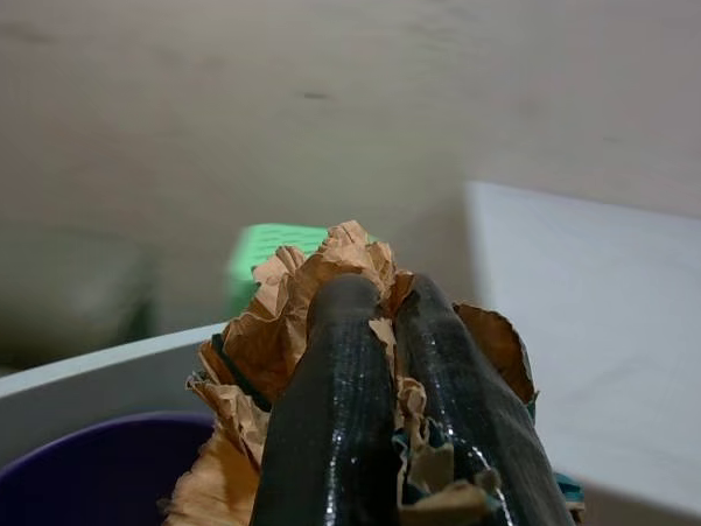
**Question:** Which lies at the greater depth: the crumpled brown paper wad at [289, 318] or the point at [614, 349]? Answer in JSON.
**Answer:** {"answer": "point at [614, 349]"}

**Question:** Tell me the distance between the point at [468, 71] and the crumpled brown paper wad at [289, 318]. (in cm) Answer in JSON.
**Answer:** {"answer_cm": 87.2}

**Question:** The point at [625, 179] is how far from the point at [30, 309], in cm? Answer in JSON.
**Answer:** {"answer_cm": 112.2}

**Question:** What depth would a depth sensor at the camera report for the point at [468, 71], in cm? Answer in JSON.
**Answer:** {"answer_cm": 86.6}

